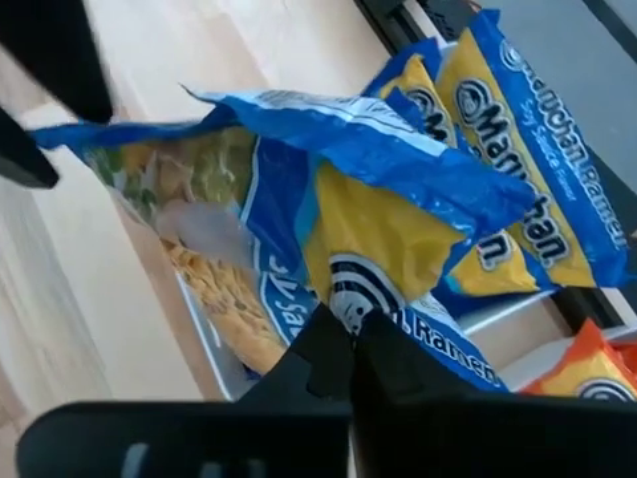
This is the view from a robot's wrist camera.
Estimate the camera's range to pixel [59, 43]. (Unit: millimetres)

94

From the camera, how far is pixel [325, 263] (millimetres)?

93

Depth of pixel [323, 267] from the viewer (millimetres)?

93

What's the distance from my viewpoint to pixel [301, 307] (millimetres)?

116

